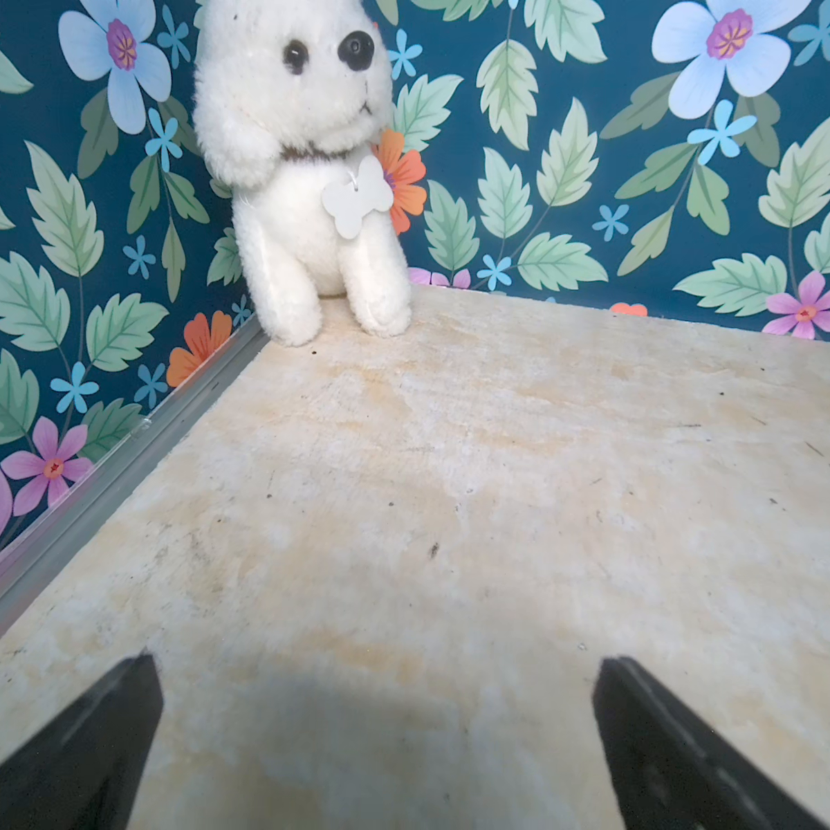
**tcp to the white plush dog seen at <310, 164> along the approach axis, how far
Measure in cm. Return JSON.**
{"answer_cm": 30.1}

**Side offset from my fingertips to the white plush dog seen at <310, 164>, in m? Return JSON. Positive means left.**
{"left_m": 0.051}

